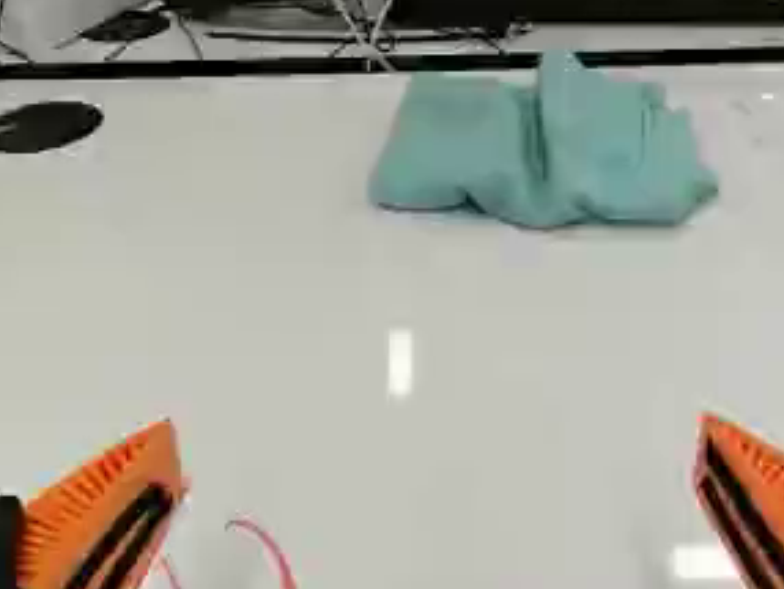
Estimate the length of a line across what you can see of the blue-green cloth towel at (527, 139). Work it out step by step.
True size ≈ 22.1 cm
Edge pixels: (390, 139), (692, 139)
Apparent size = 692 − 390 = 302 px
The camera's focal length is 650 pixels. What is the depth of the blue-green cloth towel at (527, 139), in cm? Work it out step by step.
Distance from the camera = focal length × true size ÷ apparent size = 650 × 22.1 ÷ 302 = 47.6 cm
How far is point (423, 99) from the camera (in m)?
0.516
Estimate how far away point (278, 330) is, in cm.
32.9
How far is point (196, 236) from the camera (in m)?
0.387
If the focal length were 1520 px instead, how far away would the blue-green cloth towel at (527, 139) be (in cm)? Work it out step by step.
Distance from the camera = focal length × true size ÷ apparent size = 1520 × 22.1 ÷ 302 = 111.2 cm
